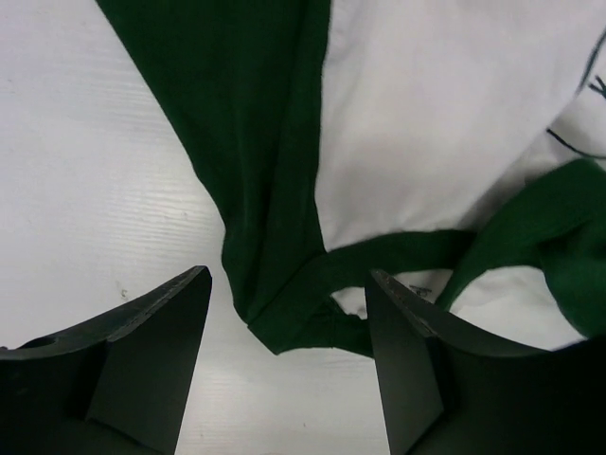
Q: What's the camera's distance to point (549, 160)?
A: 0.189 m
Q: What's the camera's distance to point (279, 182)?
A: 0.179 m
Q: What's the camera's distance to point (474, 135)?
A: 0.184 m
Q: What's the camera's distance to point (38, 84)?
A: 0.161 m
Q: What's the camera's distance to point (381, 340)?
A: 0.121 m
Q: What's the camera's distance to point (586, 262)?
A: 0.162 m
